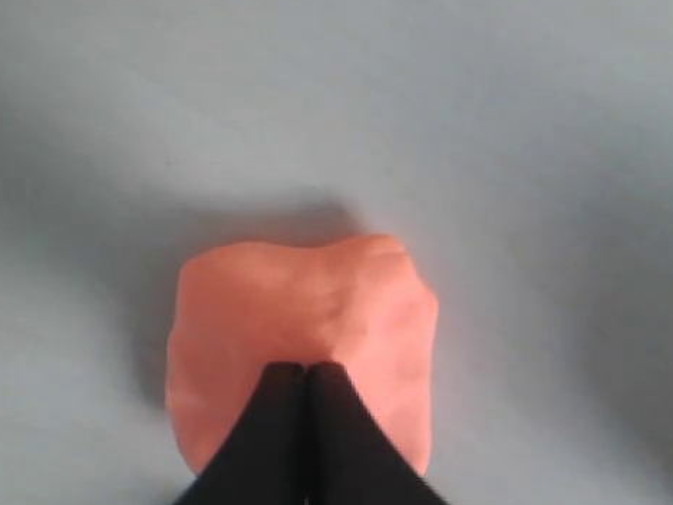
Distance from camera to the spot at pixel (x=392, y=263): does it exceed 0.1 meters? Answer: Yep.
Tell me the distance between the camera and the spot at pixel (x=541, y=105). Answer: The camera is 0.132 meters from the spot at pixel (x=541, y=105).
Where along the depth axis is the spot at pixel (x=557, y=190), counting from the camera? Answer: It's 0.136 meters away.
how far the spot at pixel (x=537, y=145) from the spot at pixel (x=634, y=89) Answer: I get 0.019 meters.
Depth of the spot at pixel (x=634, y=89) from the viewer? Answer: Around 0.131 meters.
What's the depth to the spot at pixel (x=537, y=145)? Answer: Maybe 0.134 meters.
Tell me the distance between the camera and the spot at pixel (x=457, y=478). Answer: Roughly 0.151 meters from the viewpoint.
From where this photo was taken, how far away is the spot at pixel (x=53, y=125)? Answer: Depth: 0.134 meters.
